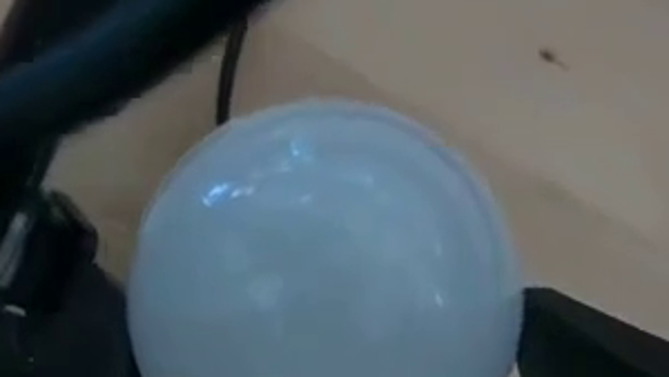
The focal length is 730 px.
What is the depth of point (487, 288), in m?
0.10
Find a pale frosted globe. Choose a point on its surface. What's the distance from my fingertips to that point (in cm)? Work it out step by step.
Where the fingertips would meet: at (324, 305), depth ≈ 10.9 cm
Pale frosted globe: at (324, 282), depth ≈ 10.0 cm
Forward = object depth - fingertip depth = 10.0 - 10.9 = -0.9 cm
Right of the fingertips ≈ -0.1 cm
Down from the fingertips ≈ -0.5 cm
Straight-line distance = sqrt(forward^2 + right^2 + down^2) = sqrt((-0.9)^2 + (-0.1)^2 + (-0.5)^2) = 1.0 cm
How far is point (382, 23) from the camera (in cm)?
25.8
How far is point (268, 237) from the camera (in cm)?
10.2
